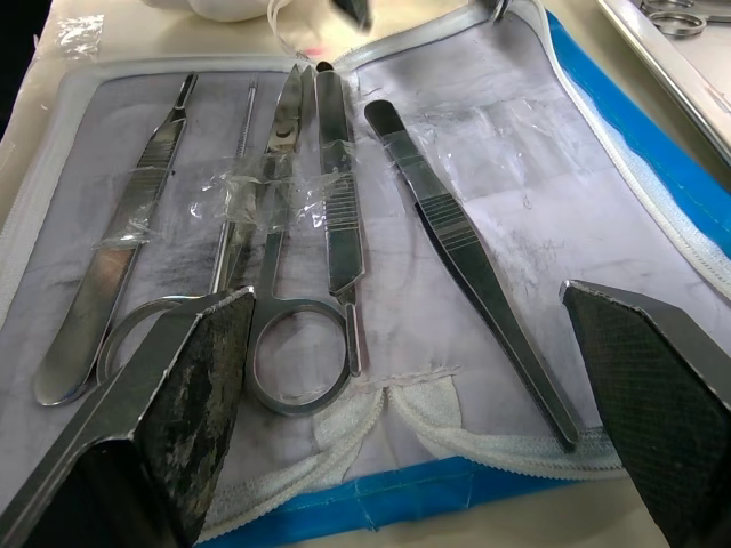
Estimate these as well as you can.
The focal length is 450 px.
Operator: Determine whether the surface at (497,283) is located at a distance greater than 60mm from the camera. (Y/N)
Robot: Y
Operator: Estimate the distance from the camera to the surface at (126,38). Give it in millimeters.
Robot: 188
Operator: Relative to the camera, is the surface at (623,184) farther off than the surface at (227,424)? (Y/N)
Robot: Y
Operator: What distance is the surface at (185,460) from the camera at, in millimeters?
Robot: 65
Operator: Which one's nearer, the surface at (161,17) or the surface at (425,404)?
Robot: surface at (425,404)
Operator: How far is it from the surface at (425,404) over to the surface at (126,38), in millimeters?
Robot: 198
